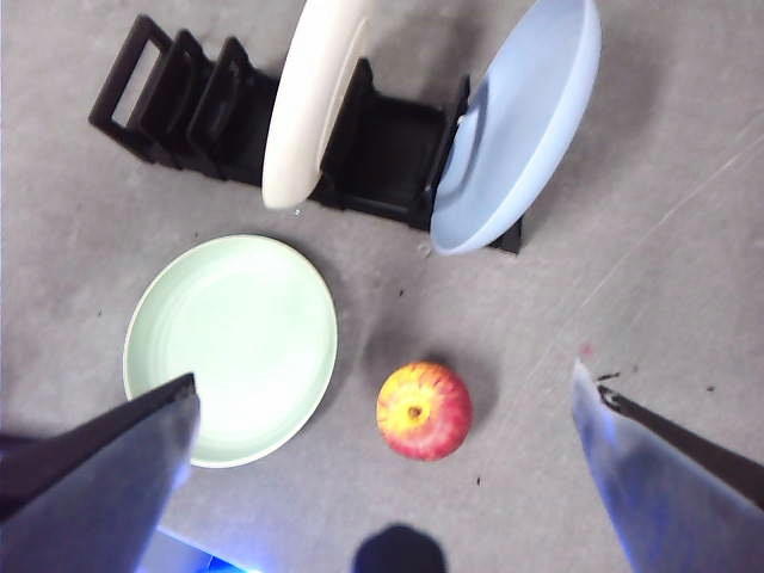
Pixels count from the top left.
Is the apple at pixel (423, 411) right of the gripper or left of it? Right.
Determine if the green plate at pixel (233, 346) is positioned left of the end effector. Yes.
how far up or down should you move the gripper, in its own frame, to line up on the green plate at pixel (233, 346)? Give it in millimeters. 155 millimeters down.
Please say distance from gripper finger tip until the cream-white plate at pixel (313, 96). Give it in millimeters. 255 millimeters.
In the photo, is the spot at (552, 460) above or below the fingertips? Below.
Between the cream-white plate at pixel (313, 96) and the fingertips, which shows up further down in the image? The fingertips.
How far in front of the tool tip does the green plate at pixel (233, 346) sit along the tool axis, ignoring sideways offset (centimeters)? 31.8 centimeters.
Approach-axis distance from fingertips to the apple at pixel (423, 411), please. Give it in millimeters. 206 millimeters.
